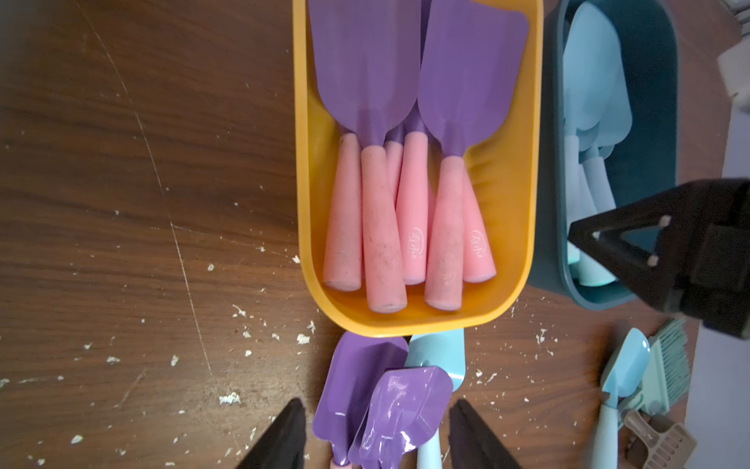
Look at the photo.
Tell me the horizontal and vertical moves to align the end effector with the yellow box seen at <501, 162>. Measure in meters.
right: 0.103 / up: 0.049
Determine whether the gripper is lined up with the purple round-bladed shovel seen at <363, 358> to a tolerance of 0.03 metres. Write 1 for yes and 0 for no.
0
Project the fingertip-to-yellow box seen at <501, 162> vector onto the approach axis: how long is it? Measure in meters.
0.156
Determine if the end effector, advanced 0.2 metres along its pointing direction, would still be short of the purple round-bladed shovel seen at <363, 358>. Write 1 for yes and 0 for no.
0
